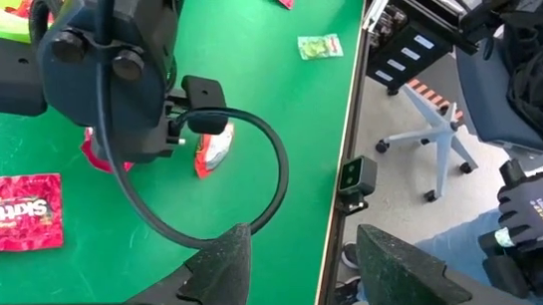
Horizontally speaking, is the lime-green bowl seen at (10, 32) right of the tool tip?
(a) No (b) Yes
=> a
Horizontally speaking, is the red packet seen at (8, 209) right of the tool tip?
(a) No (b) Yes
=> a
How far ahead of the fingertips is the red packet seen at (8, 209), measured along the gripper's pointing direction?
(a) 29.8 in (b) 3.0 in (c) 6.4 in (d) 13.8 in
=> c
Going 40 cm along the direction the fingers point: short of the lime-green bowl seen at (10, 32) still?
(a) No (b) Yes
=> a
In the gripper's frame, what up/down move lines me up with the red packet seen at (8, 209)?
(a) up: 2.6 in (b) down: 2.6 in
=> b
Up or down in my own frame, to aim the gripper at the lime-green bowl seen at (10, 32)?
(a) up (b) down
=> a
